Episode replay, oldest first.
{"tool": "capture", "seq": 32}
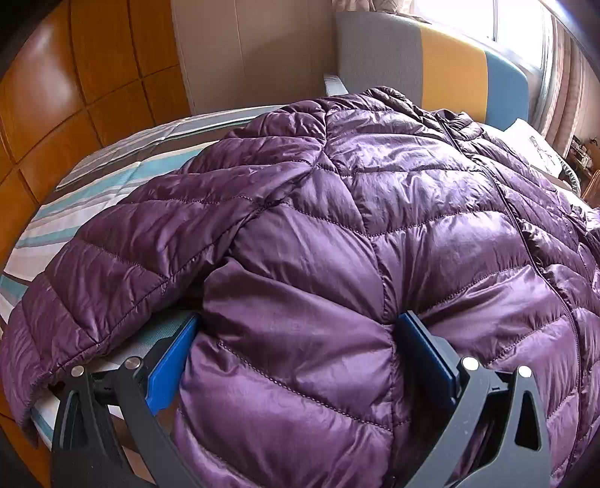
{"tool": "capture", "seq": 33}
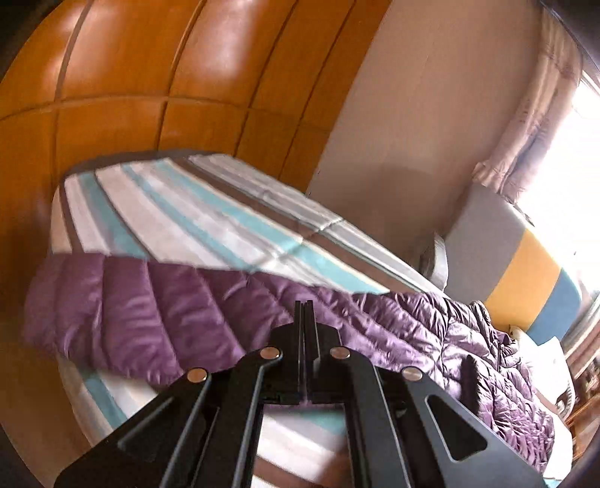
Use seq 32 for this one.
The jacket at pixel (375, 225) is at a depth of 12.9 cm.
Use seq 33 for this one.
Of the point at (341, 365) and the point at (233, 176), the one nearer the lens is the point at (341, 365).
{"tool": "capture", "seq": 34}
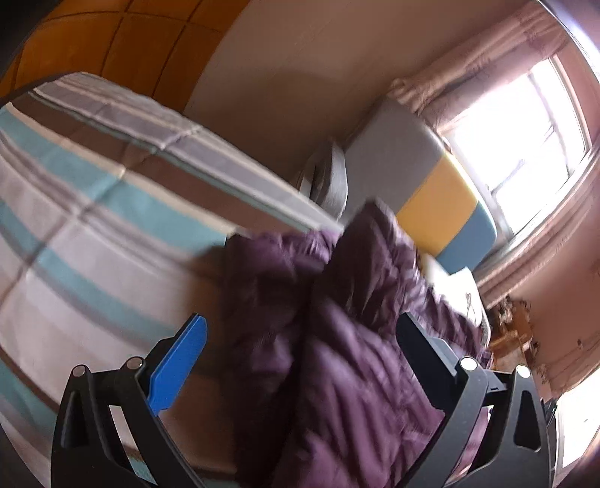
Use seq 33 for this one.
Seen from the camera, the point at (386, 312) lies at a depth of 23.5 cm.
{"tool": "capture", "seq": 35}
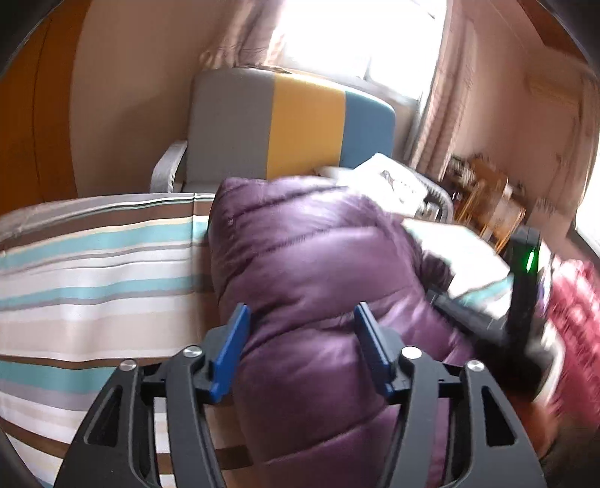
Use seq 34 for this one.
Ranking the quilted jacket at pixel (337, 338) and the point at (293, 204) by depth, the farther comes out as the point at (293, 204).
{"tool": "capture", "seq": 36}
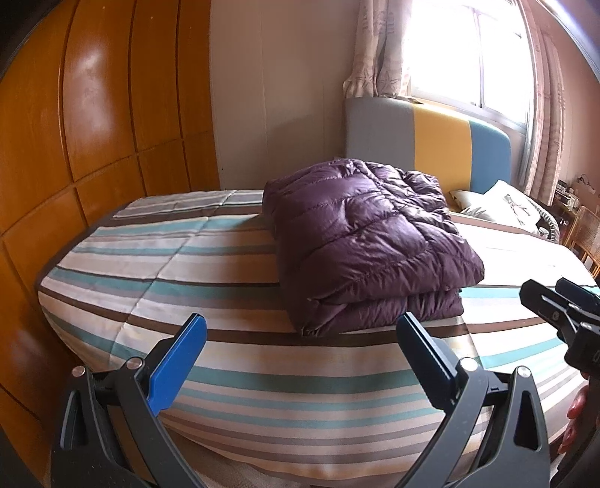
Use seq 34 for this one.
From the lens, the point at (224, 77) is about 96.8 cm away.
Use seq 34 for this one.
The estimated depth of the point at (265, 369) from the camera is 12.3 cm.
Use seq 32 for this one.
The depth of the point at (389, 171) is 16.1 cm.
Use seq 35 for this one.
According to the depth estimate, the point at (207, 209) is 34.4 cm from the camera.
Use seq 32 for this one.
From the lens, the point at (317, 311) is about 9.6 cm away.
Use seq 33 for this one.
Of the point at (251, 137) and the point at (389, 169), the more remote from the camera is the point at (389, 169).
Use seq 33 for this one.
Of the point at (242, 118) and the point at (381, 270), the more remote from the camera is the point at (242, 118).
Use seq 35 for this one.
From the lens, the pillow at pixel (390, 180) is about 84.0 cm away.
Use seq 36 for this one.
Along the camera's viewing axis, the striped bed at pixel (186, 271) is 32.9 cm out.
